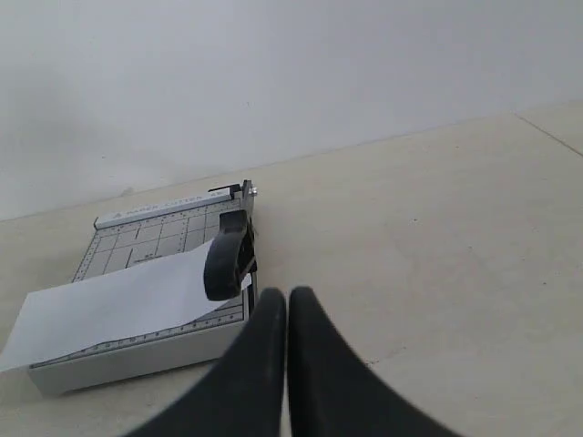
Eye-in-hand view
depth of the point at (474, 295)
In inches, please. Estimated at 15.0 inches.
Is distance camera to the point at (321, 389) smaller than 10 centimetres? yep
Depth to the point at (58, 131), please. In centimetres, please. It's about 63.3 centimetres away.
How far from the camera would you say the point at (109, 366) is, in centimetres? About 36.0 centimetres.
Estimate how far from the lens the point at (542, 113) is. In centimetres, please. I'd say 65.4 centimetres.
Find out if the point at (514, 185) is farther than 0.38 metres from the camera yep
